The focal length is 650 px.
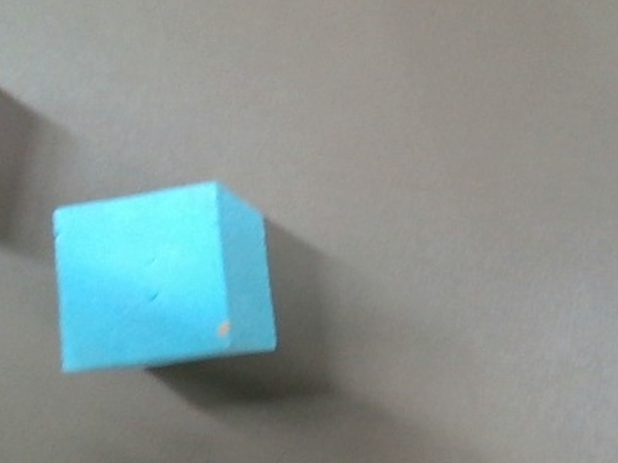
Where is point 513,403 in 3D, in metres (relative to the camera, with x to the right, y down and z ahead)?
(0.082, 0.069, 0.251)

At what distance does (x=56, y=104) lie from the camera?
0.315 m

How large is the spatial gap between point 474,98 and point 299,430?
158mm

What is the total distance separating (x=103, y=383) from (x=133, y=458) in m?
0.035

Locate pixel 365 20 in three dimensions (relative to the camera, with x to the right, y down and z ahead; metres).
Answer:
(0.025, -0.092, 0.291)

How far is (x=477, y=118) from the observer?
27.4 centimetres

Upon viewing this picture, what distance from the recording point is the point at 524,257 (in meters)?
0.260

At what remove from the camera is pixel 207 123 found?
0.298 meters

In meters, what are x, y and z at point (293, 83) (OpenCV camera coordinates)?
(-0.006, -0.065, 0.293)

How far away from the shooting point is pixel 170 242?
0.751 ft

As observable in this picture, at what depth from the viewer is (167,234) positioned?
0.230m

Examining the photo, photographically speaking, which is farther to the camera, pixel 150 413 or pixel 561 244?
pixel 150 413

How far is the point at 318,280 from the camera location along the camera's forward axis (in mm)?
276

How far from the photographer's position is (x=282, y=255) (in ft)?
0.921

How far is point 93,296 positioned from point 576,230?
0.187 metres

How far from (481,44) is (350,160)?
7.5 centimetres

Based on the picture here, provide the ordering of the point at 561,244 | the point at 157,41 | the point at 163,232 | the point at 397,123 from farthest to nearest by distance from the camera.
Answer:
the point at 157,41
the point at 397,123
the point at 561,244
the point at 163,232

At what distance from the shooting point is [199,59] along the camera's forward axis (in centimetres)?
30.4

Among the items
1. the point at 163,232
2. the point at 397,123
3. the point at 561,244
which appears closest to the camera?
the point at 163,232

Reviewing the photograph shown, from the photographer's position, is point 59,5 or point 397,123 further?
point 59,5

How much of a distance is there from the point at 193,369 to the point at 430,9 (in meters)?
0.187

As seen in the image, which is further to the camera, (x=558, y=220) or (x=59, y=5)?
(x=59, y=5)
